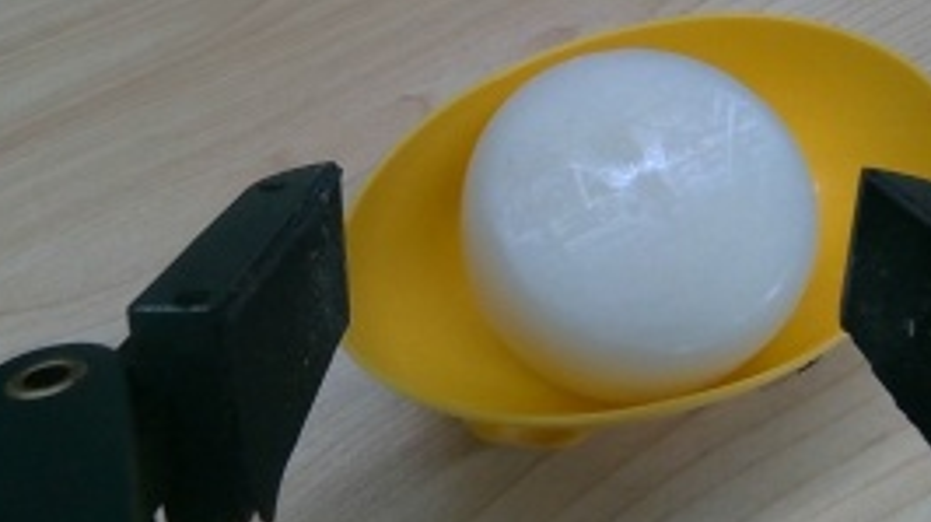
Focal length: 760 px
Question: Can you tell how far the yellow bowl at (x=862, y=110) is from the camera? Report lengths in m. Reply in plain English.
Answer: The yellow bowl at (x=862, y=110) appears at a camera distance of 0.163 m.

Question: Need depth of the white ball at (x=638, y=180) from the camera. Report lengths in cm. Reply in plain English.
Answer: The distance from the camera to the white ball at (x=638, y=180) is 13.3 cm.

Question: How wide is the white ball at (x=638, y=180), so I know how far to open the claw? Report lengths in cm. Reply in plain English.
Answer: Measured across, the white ball at (x=638, y=180) comes to 6.2 cm.

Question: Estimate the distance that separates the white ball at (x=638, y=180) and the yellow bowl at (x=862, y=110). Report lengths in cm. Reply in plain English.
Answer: The vector from the white ball at (x=638, y=180) to the yellow bowl at (x=862, y=110) has a length of 6.3 cm.

